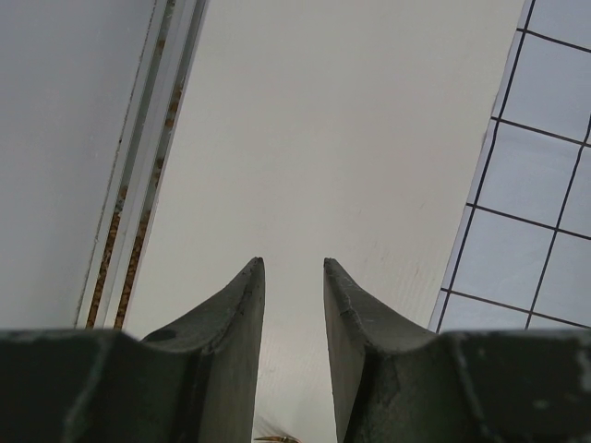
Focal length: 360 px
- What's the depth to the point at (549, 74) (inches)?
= 12.8
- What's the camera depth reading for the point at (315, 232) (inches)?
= 13.0
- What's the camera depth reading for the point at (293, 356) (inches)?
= 13.3
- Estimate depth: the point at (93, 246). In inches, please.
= 14.8
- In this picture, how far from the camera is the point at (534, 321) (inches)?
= 13.4
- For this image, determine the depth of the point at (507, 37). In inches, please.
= 12.7
